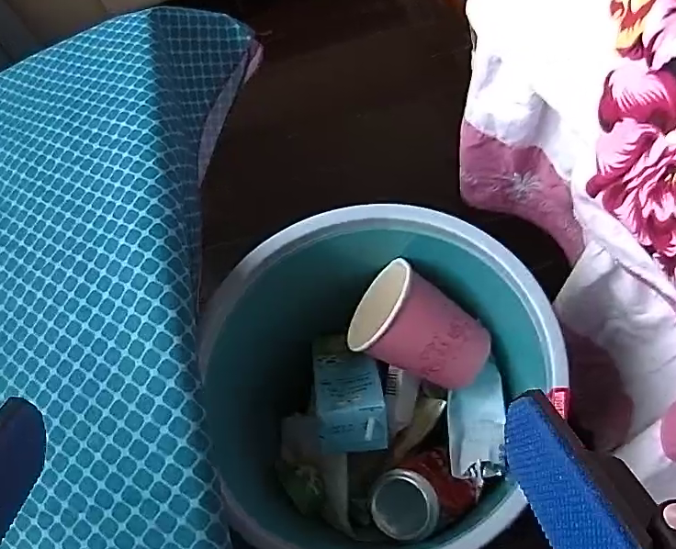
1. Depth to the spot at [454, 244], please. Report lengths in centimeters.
The spot at [454, 244] sits about 36.1 cm away.
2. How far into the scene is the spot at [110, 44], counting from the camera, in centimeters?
Roughly 43.7 cm.
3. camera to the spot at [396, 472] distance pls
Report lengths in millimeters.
The depth is 369 mm.
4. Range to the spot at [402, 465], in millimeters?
It's roughly 375 mm from the lens.
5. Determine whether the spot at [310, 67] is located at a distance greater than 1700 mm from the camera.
No.
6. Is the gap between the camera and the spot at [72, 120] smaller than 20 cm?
No.
